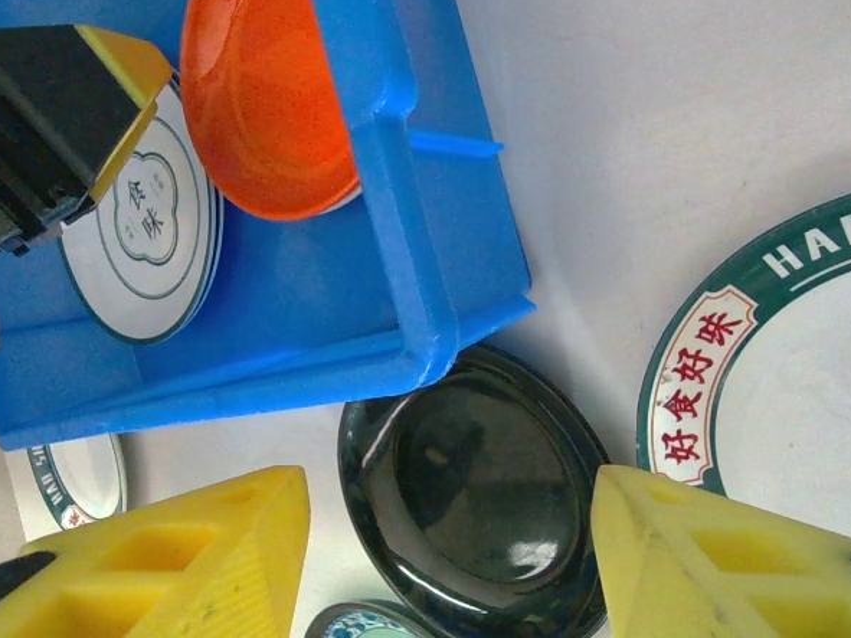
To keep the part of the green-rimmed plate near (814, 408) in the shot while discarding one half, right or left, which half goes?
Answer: Left.
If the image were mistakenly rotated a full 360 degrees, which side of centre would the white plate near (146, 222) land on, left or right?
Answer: Left.
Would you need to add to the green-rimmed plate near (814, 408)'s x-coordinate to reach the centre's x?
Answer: No.
